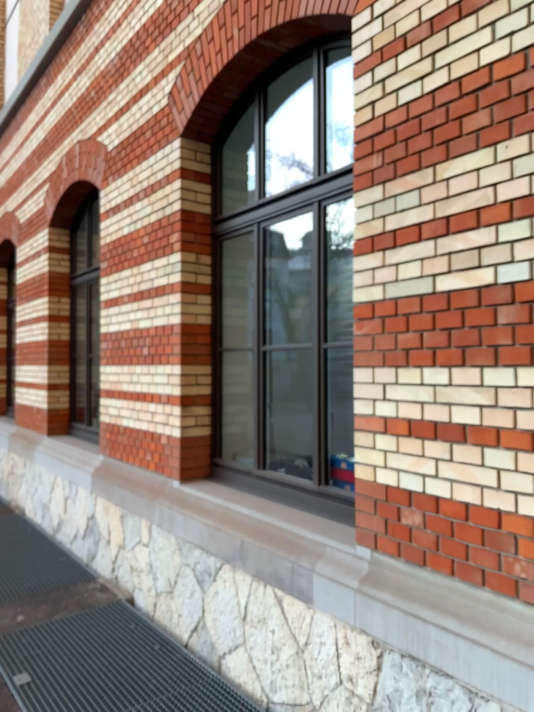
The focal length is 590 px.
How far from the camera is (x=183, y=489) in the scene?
12.8ft

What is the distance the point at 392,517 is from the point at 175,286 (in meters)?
2.42

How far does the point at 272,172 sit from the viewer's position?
3990mm

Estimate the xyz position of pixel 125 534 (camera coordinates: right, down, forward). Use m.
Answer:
(-1.05, 1.39, 4.42)

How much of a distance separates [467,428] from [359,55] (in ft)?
5.56

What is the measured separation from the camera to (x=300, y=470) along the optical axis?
137 inches

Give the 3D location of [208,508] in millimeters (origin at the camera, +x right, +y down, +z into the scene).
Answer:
(-343, 963, 3549)

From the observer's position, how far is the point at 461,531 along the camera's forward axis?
85.1 inches

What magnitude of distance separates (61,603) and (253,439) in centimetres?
176

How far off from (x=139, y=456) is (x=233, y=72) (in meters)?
2.81

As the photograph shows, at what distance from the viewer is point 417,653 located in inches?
86.5

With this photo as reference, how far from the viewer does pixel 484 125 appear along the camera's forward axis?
2090 millimetres

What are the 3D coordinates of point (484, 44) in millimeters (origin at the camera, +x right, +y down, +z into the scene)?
(774, -1078, 2102)

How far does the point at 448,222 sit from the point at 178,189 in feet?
8.04

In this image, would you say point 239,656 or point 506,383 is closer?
point 506,383

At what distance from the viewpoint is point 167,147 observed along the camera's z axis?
4355 millimetres

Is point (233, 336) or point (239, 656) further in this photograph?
point (233, 336)

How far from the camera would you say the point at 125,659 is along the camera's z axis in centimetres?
337

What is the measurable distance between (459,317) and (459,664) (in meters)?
1.21

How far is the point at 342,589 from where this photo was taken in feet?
8.27

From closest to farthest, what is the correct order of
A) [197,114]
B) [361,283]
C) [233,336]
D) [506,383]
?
[506,383], [361,283], [197,114], [233,336]

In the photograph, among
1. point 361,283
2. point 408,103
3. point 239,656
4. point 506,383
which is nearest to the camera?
point 506,383

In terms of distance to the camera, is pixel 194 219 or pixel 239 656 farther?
pixel 194 219
